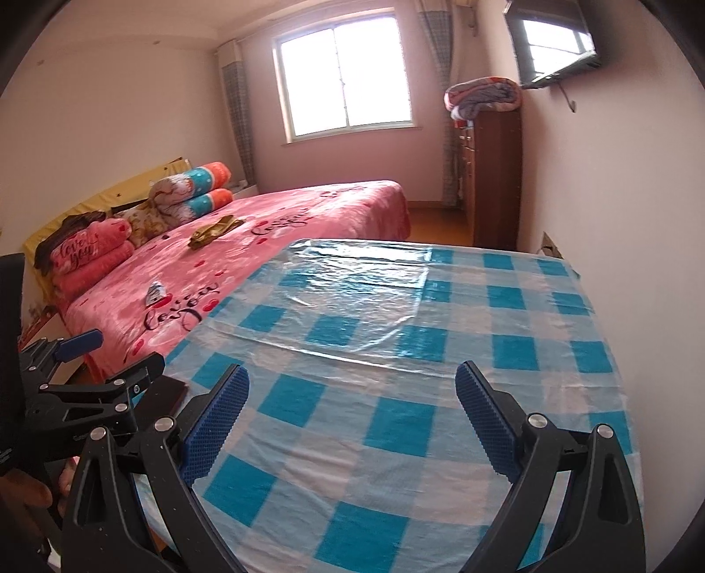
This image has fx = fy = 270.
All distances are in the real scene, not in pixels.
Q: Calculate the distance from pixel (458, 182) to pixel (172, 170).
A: That's roughly 284 cm.
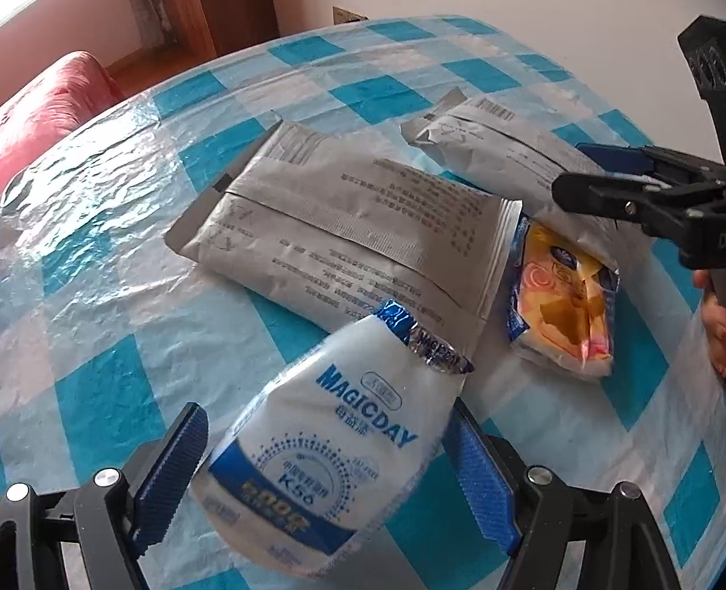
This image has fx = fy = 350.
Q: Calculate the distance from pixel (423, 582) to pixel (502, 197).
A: That's roughly 17 cm.
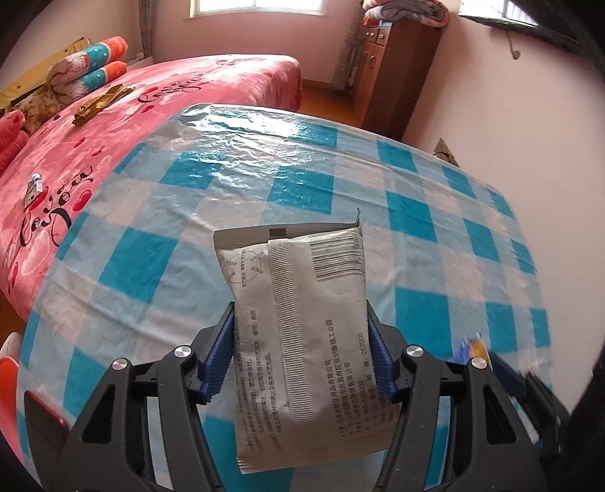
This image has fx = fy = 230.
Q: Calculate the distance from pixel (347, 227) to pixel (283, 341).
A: That's roughly 7 cm.
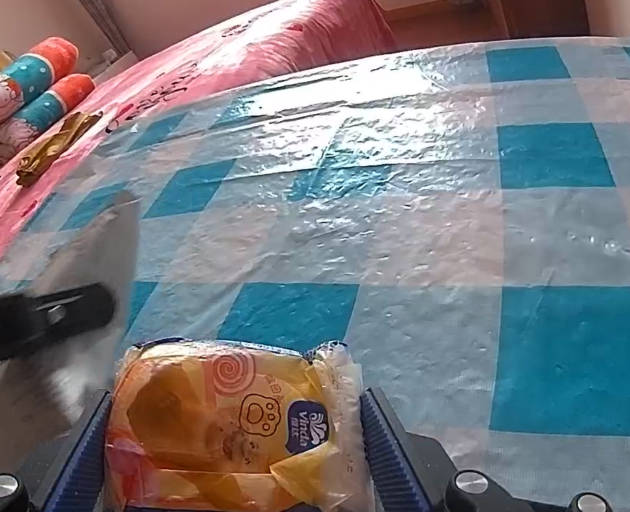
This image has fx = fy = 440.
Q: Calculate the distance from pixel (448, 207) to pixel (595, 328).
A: That's roughly 9 cm.
